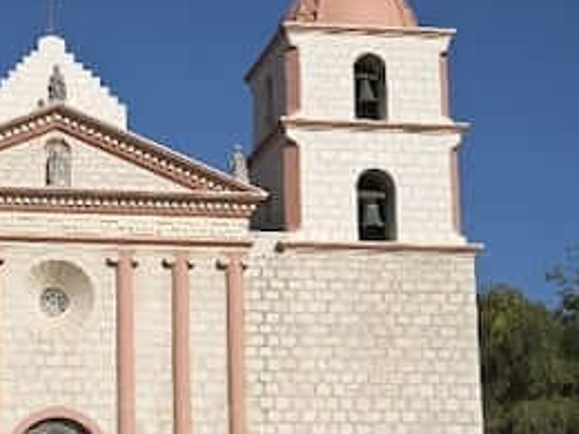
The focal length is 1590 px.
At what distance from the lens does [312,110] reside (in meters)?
31.9

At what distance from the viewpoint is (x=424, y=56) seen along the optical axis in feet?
108

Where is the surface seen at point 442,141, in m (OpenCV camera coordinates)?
(3.03, -1.50, 32.31)

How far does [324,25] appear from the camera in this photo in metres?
32.2

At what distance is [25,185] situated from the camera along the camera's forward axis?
29856 millimetres

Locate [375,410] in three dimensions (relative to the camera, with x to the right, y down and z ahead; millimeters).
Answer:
(1613, 3653, 30115)

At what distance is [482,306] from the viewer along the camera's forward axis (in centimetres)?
3698

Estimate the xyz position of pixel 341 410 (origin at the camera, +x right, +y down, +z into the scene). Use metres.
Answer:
(0.98, 3.65, 30.01)

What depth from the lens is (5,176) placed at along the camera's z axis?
29889 millimetres

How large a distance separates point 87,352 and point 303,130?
6270 mm

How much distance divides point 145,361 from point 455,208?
700 centimetres

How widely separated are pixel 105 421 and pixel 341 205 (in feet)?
21.1

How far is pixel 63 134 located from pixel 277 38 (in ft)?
17.3

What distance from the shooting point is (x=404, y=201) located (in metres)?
31.8

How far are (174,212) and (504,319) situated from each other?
905cm

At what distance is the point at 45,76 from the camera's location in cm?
3376

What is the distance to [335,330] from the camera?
3052 centimetres

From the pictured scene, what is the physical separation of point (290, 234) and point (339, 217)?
1127 millimetres
